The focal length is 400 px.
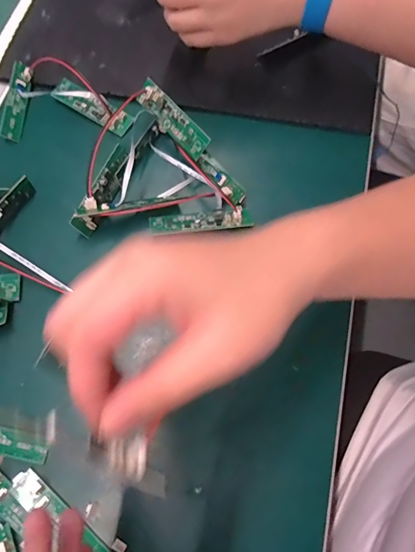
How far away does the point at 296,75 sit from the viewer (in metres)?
0.383

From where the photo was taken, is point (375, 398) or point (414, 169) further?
point (414, 169)

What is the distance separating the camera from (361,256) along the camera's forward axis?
23.6 centimetres

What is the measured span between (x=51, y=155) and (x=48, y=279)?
0.124 metres

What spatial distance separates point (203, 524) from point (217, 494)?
0.020m

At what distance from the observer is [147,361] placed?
0.152m

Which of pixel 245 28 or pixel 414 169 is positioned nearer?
pixel 245 28

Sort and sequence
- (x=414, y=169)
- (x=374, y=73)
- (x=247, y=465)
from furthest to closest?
1. (x=414, y=169)
2. (x=374, y=73)
3. (x=247, y=465)

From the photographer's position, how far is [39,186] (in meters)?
0.350

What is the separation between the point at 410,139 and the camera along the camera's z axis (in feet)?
1.999

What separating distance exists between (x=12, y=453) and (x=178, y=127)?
283mm

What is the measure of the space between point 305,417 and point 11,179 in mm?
314

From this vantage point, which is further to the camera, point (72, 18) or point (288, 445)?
point (72, 18)

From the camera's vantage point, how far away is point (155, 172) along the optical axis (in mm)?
360

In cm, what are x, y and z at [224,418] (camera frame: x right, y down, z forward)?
(1.2, 10.2, 28.5)

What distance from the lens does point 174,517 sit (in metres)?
0.256

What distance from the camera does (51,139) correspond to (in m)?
0.369

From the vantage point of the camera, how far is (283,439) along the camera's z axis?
284 millimetres

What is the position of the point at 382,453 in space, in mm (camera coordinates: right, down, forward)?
(162, 165, 370)

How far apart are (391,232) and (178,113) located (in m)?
0.201

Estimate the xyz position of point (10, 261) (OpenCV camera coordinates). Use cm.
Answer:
(-15.7, -1.1, 31.7)

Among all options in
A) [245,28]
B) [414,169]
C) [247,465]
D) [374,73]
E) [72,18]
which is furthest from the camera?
[414,169]

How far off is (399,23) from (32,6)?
1.192 ft
